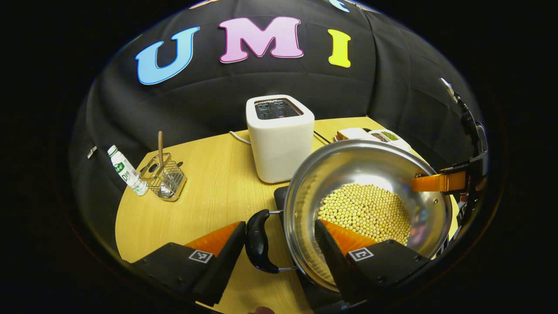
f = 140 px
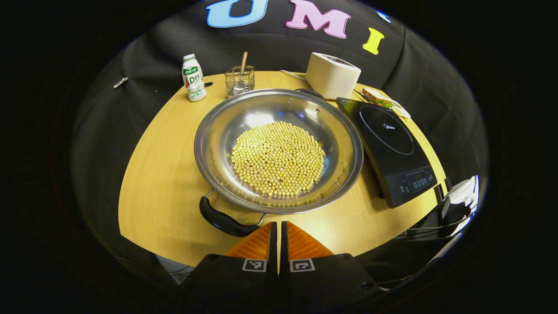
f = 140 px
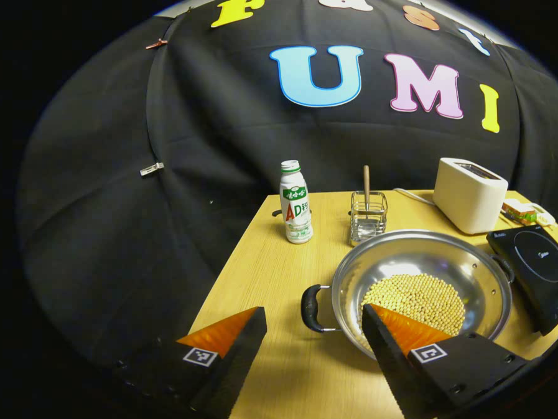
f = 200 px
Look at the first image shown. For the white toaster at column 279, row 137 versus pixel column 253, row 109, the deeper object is pixel column 253, row 109.
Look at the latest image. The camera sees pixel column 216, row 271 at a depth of 84.4 centimetres.
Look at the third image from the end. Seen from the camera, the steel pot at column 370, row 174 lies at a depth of 22.4 centimetres.
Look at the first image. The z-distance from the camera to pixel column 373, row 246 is 6.7 centimetres.
